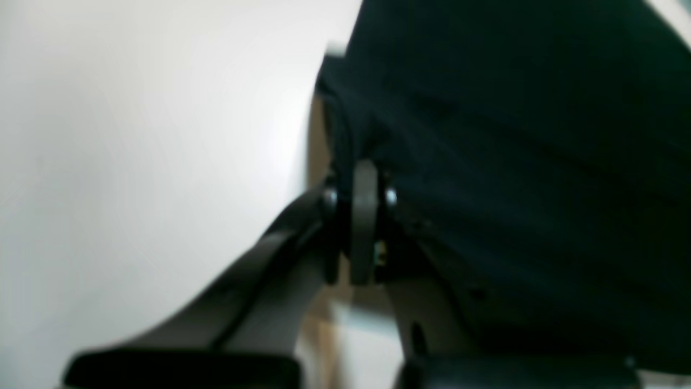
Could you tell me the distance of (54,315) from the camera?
0.456 feet

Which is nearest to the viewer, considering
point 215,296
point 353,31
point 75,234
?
point 215,296

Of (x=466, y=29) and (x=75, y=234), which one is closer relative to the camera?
(x=75, y=234)

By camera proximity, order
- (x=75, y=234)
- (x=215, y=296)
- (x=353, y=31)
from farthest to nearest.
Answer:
(x=353, y=31) > (x=75, y=234) > (x=215, y=296)

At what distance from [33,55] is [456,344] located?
0.25 metres

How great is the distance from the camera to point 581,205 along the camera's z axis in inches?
8.47

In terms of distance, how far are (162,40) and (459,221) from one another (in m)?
0.22

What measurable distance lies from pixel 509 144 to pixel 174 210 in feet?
0.74

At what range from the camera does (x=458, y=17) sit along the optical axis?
0.753 feet

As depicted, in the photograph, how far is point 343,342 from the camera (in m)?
0.16

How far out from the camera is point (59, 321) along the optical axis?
13.9cm

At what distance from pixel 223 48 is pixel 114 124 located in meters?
0.08

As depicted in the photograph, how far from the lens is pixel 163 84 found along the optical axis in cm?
17.4

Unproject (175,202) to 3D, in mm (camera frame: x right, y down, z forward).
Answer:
(-97, 3, 160)

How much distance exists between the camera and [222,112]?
0.18m

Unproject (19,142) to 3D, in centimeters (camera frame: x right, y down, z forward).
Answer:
(-17.7, -2.9, 15.2)

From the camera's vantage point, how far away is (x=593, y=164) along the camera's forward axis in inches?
8.87

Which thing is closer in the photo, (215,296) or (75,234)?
(215,296)

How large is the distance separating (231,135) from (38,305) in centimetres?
12.5

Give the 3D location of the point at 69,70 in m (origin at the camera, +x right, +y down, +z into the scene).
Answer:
(-0.162, -0.073, 0.165)

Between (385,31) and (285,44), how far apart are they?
72mm

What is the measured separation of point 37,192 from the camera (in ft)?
0.49
